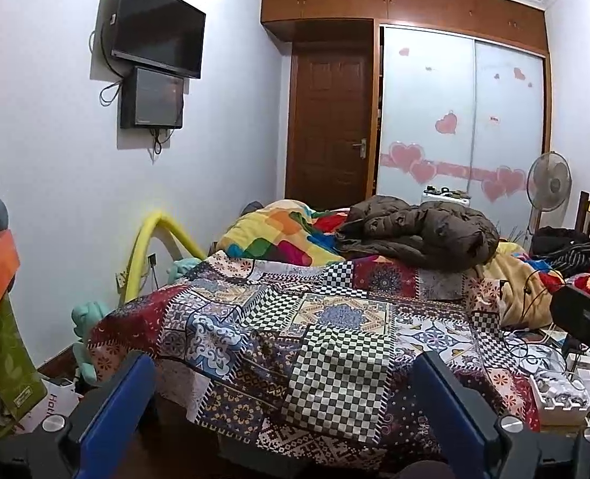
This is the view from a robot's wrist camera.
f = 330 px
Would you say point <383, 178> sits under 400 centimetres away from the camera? Yes.
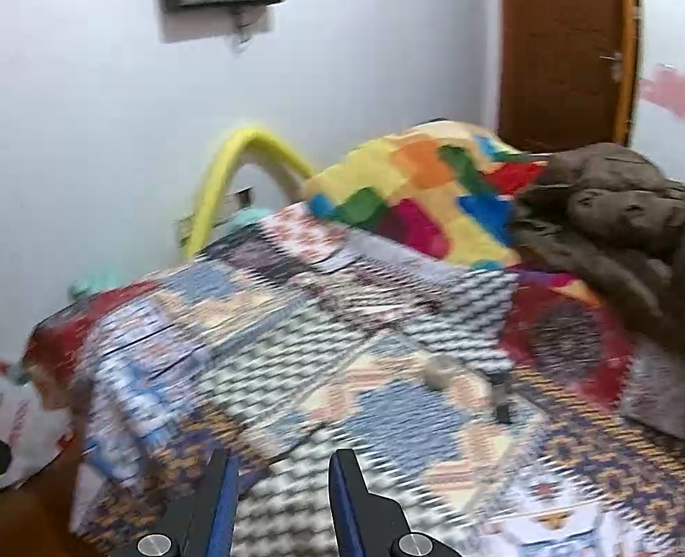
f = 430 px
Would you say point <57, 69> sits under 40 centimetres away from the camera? No.
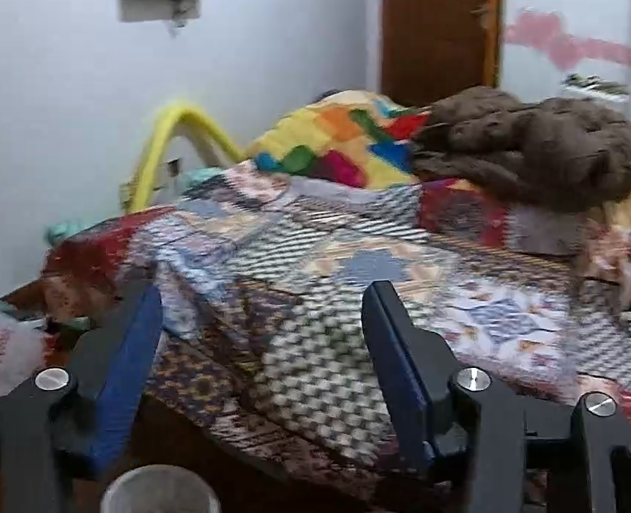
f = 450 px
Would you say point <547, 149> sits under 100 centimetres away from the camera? Yes.
